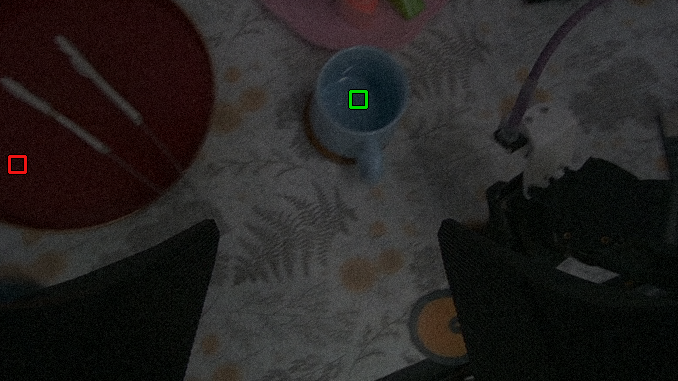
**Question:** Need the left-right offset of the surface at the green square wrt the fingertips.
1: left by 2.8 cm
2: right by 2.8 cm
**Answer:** 2

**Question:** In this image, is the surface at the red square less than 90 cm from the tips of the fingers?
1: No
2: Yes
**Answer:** 2

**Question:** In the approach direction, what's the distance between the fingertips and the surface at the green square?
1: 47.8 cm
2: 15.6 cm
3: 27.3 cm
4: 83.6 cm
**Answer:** 3

